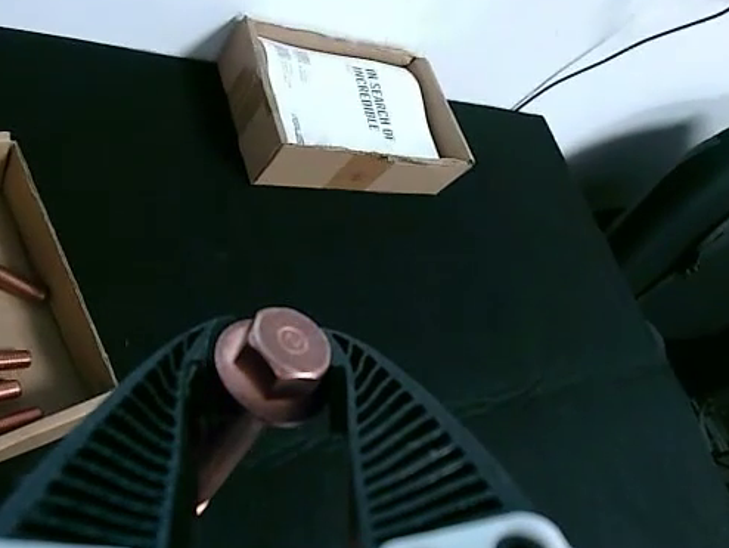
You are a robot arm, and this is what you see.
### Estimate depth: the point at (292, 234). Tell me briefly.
52.3 centimetres from the camera.

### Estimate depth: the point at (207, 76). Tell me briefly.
55.8 centimetres from the camera.

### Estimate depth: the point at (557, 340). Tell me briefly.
64.7 centimetres from the camera.

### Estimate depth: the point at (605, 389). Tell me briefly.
65.4 centimetres from the camera.

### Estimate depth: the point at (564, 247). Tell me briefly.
74.1 centimetres from the camera.

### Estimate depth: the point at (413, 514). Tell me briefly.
8.6 centimetres from the camera.

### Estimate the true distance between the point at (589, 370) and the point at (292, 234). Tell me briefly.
32.4 centimetres

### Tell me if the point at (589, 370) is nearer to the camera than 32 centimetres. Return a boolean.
false

